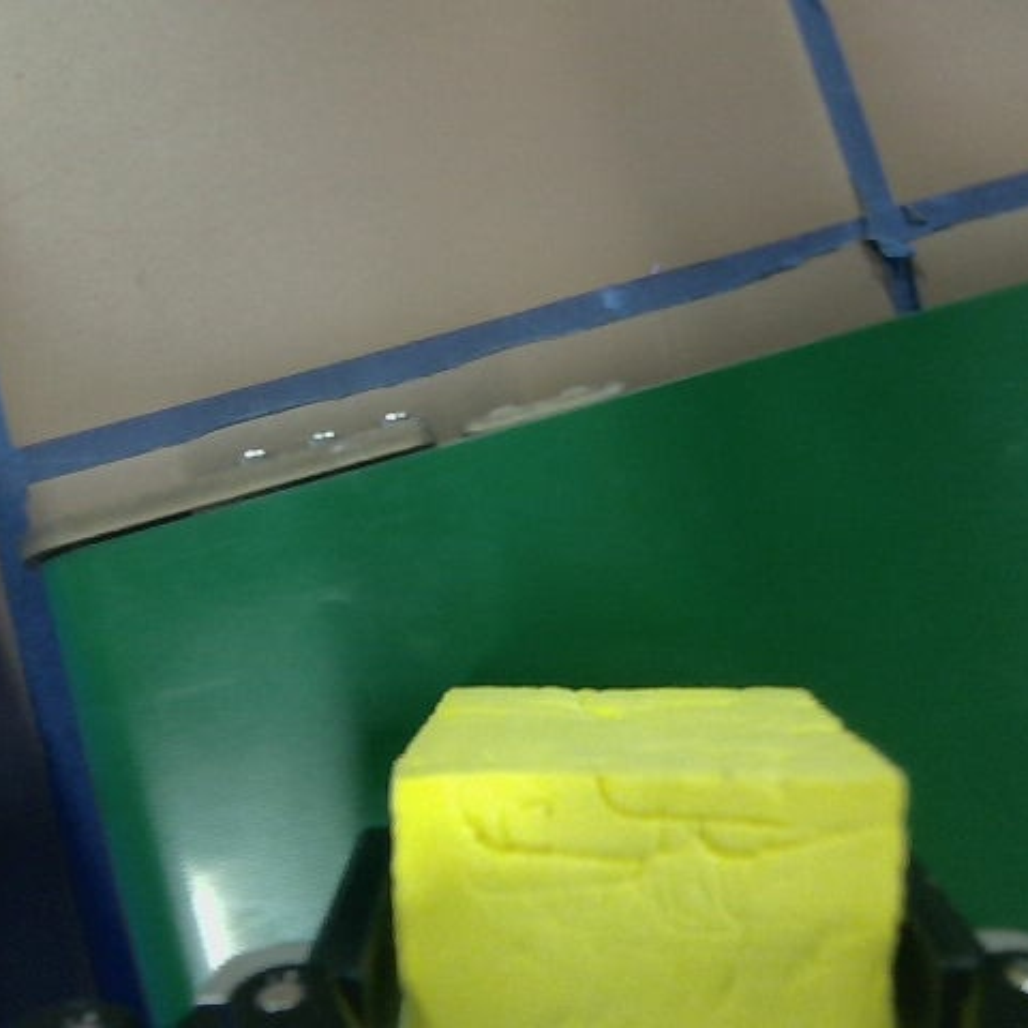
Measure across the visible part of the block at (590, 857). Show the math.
Real size ≈ 6.6 cm
Edge pixels: (392, 857), (906, 857)
Size in pixels = 906 - 392 = 514 px
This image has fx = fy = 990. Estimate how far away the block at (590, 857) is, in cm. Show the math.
Depth = focal length · real size / size in pixels = 990 · 6.6 / 514 = 12.7 cm
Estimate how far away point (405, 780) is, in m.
0.13
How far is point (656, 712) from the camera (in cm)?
15.8
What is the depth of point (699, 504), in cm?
19.1
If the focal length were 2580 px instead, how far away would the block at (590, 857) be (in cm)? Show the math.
Depth = focal length · real size / size in pixels = 2580 · 6.6 / 514 = 33.1 cm
